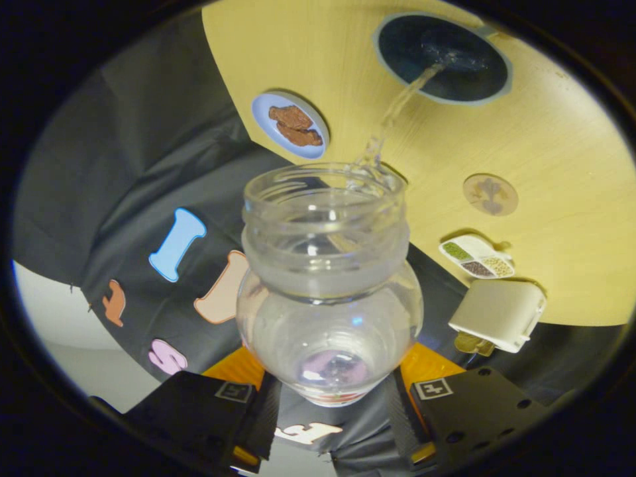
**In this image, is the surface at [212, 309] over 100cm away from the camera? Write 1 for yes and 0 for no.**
0

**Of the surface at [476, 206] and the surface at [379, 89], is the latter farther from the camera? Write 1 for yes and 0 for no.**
0

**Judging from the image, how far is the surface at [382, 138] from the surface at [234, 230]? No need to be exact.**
56cm

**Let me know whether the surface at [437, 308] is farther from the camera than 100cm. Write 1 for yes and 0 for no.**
0

